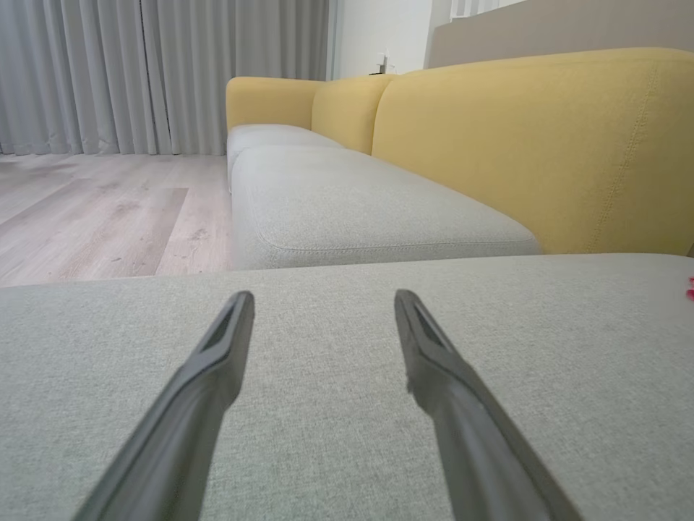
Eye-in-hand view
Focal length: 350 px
please estimate depth for the surface at column 178, row 31
Measure in cm. Roughly is fine. Number only.
Answer: 294
Between the surface at column 69, row 479 and the surface at column 671, row 171, how far is it? Measure in cm. Roughly is fine. Number only.
Answer: 87
What depth does the camera see the surface at column 111, row 174 at? Measure in cm. Roughly is fine. Number only.
Answer: 235
